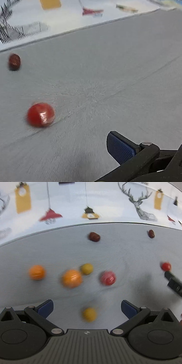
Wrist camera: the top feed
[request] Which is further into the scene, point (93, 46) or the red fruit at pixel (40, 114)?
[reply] point (93, 46)
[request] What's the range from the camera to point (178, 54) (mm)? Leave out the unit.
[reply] 384
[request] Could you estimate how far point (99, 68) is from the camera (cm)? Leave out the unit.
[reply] 31.6
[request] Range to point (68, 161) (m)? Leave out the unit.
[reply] 0.188
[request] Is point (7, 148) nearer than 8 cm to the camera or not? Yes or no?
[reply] no
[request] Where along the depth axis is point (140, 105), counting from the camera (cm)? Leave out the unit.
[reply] 26.0
